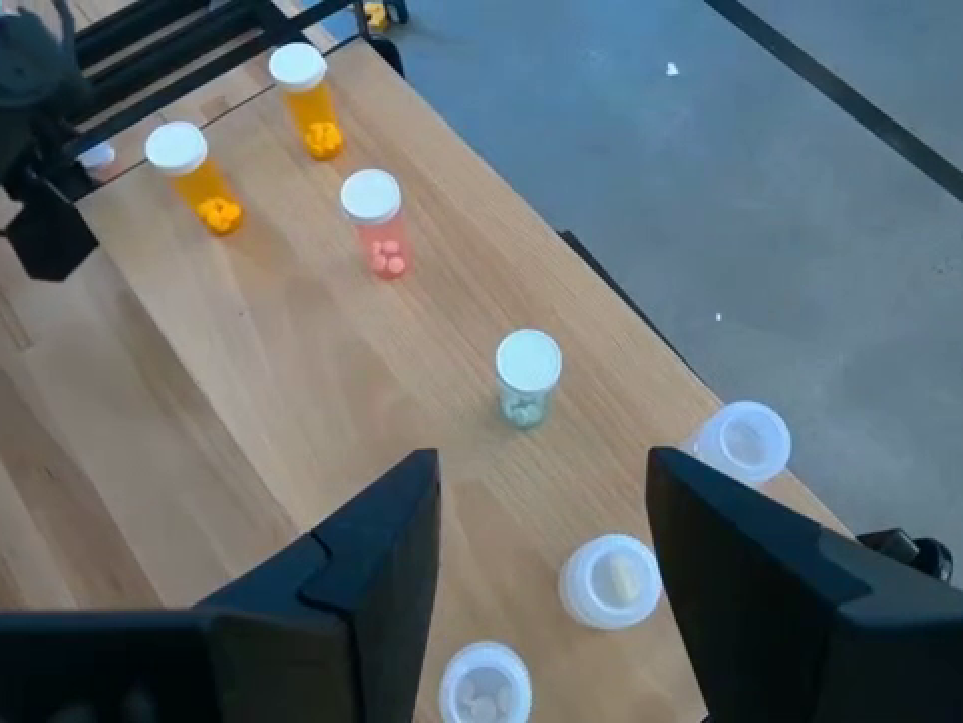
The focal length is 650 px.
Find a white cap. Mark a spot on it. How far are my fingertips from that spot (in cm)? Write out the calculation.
Where the fingertips would meet: pixel (555, 473), depth: about 10.9 cm
White cap: pixel (173, 143), depth: about 29.9 cm
Forward = object depth - fingertip depth = 29.9 - 10.9 = 19.0 cm
Right of the fingertips: about -15.8 cm
Down from the fingertips: about -12.0 cm
Distance = sqrt(forward^2 + right^2 + down^2) = sqrt(19.0^2 + (-15.8)^2 + (-12.0)^2) = 27.5 cm
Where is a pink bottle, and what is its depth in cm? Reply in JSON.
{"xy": [370, 189], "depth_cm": 29.0}
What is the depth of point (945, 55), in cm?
170.1
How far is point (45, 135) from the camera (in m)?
0.343
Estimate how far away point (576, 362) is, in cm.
32.5
